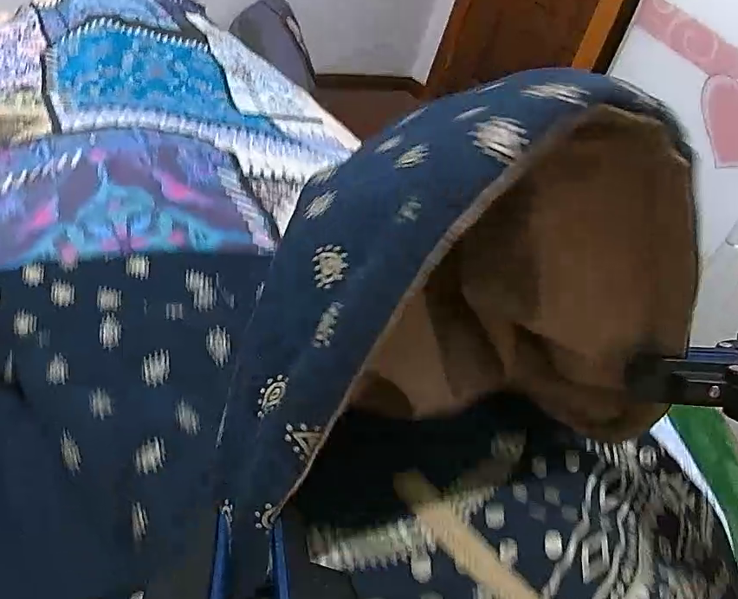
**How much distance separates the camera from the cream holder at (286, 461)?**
Not in the image.

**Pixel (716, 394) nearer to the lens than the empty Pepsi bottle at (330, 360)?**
Not in the image.

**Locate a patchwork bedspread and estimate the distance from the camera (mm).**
(117, 87), 493 mm

